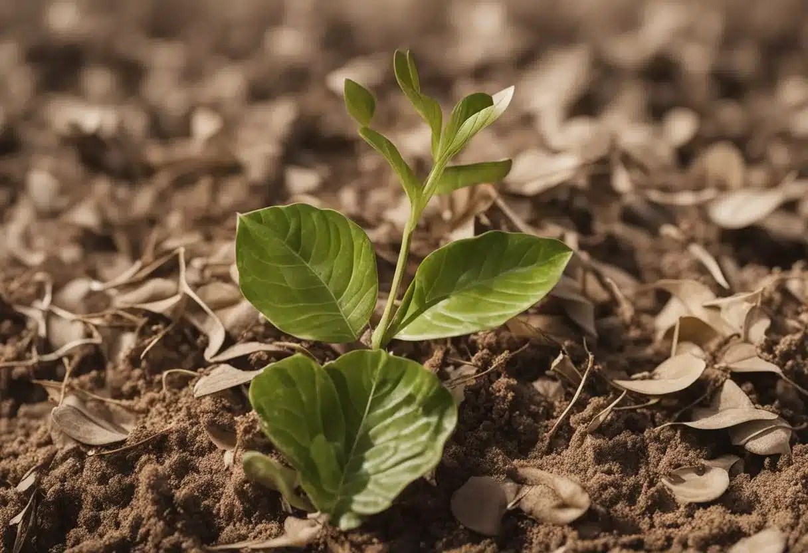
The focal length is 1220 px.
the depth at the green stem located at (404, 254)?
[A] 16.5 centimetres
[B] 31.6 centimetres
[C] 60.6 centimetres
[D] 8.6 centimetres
[B] 31.6 centimetres
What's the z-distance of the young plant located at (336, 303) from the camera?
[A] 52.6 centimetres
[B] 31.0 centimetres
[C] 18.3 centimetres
[B] 31.0 centimetres
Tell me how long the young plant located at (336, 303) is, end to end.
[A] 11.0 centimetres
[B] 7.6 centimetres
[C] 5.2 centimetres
[A] 11.0 centimetres
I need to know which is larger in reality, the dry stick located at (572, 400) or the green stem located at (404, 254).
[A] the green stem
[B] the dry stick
[A] the green stem
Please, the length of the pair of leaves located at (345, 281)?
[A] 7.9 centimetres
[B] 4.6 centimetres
[A] 7.9 centimetres
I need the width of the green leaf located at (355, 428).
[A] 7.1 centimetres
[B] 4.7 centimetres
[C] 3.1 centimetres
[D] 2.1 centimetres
[B] 4.7 centimetres
